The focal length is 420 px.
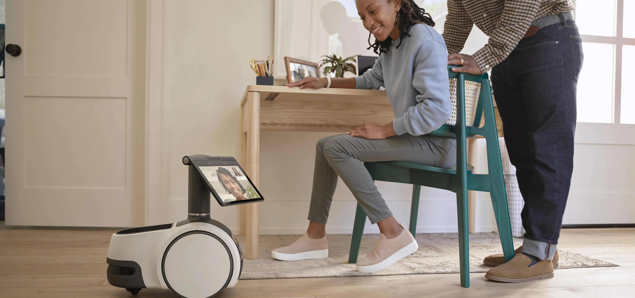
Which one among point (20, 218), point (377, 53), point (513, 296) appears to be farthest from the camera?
point (20, 218)

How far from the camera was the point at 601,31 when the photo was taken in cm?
258

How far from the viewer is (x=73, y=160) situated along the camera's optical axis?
7.27 ft

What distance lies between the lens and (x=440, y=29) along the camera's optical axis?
234 centimetres

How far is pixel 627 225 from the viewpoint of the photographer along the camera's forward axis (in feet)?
8.41

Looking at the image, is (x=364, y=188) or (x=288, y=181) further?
(x=288, y=181)

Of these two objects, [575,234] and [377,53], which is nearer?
[377,53]

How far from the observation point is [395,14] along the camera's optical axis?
1.42 meters

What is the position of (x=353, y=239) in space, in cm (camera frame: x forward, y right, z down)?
(155, 13, 33)

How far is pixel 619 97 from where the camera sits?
259 centimetres

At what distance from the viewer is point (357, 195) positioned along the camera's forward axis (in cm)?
139

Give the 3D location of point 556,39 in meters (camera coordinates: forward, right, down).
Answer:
(1.35, 0.76, -0.35)

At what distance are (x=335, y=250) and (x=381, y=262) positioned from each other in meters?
0.46

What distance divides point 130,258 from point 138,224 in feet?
4.17

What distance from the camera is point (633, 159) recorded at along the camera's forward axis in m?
2.57

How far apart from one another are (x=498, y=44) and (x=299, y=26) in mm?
1115

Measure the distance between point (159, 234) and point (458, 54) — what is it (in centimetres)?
102

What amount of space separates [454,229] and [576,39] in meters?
1.27

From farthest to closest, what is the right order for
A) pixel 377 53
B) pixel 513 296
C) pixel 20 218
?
1. pixel 20 218
2. pixel 377 53
3. pixel 513 296

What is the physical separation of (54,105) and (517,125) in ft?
7.19

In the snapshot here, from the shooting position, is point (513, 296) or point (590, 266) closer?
point (513, 296)

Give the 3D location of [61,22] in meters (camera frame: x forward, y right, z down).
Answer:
(2.20, -1.33, -0.65)

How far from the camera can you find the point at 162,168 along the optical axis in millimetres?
2146
